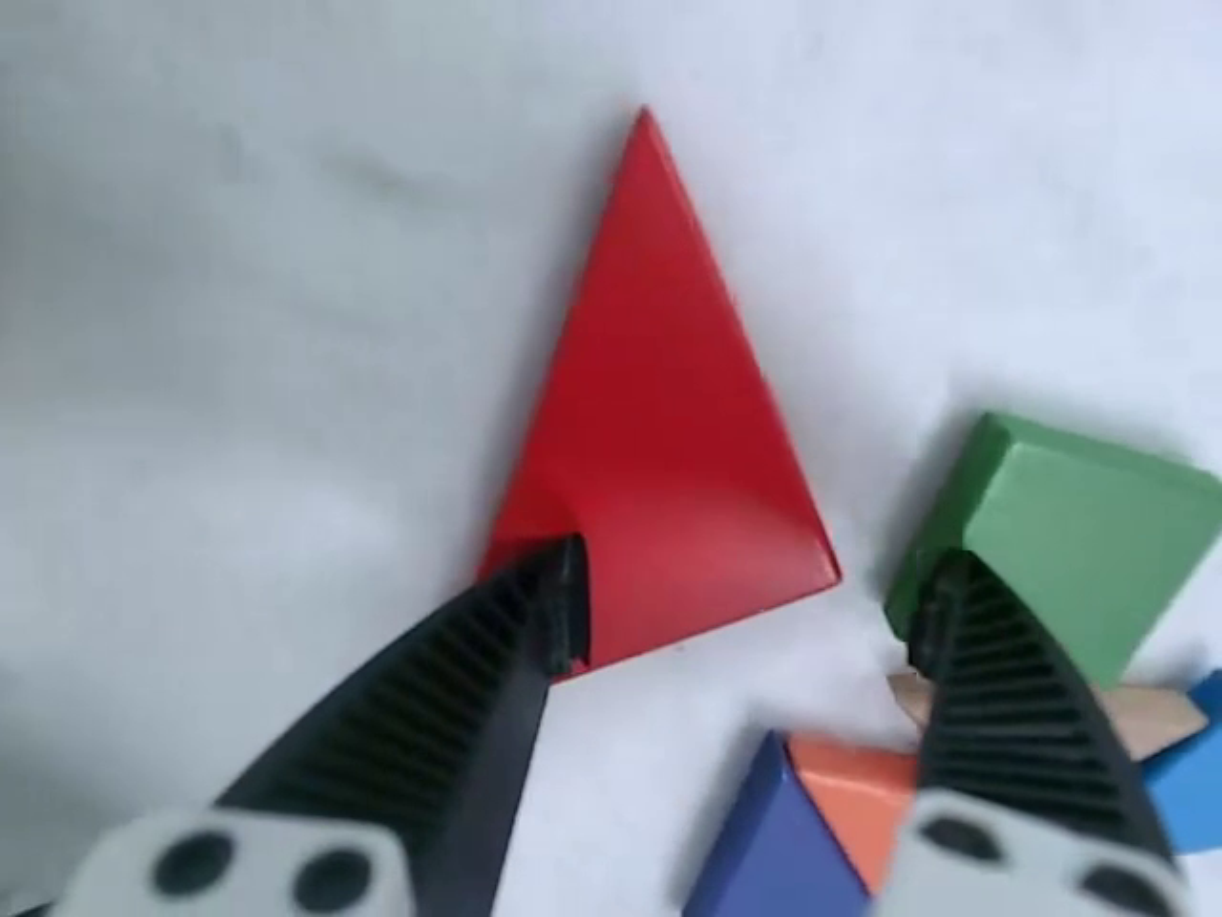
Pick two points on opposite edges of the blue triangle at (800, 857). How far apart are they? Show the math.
True size ≈ 2.9 cm
Edge pixels: (726, 823), (864, 887)
Size in pixels = √((864 - 726)² + (887 - 823)²) = 152 px
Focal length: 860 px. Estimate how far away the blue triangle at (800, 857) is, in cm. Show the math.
Distance = focal length × true size / size in pixels = 860 × 2.9 / 152 = 16.4 cm
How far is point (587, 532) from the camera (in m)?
0.14
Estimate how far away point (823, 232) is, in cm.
12.4
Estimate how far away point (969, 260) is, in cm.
12.5
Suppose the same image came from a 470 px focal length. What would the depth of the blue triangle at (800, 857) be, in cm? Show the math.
Distance = focal length × true size / size in pixels = 470 × 2.9 / 152 = 9.0 cm
